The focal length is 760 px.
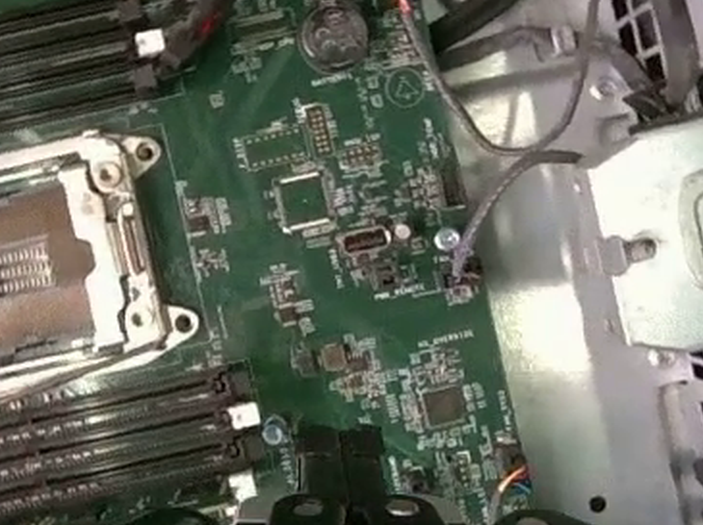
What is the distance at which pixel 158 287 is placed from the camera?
0.240m

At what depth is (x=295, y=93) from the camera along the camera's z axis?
9.51 inches

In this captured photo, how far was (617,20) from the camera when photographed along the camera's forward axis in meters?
0.252

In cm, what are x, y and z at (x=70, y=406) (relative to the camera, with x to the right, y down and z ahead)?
(-9.0, 4.6, 23.8)

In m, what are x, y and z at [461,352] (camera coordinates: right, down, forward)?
(0.035, 0.029, 0.248)

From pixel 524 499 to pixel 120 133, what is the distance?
17.5 cm

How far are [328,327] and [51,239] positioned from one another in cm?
9.3

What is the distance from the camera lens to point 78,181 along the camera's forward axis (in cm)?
23.2

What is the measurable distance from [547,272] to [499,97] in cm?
6.2

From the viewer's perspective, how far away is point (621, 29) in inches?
9.94

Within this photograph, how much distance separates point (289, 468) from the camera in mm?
241

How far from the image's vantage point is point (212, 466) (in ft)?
0.787

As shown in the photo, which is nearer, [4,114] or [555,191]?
[4,114]

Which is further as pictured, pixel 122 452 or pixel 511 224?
pixel 511 224

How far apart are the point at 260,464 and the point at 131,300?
2.60 inches

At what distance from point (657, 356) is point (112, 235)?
7.31 inches

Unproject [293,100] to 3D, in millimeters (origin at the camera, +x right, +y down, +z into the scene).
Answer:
(-19, -52, 242)

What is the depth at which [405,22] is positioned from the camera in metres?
0.224

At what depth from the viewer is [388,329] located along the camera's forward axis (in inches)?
9.70

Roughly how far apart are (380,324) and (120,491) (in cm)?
9.9
